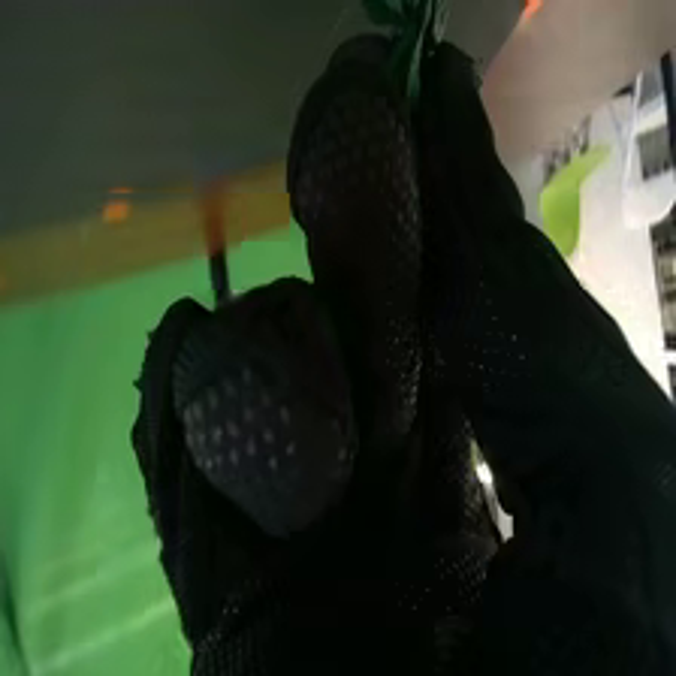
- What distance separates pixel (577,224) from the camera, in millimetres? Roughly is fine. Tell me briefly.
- Pixel (577,224) lies at roughly 2592 millimeters from the camera.
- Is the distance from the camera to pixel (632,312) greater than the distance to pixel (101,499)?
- yes
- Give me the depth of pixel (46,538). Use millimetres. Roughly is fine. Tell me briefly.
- From where the picture was taken, pixel (46,538) is about 1061 millimeters away.
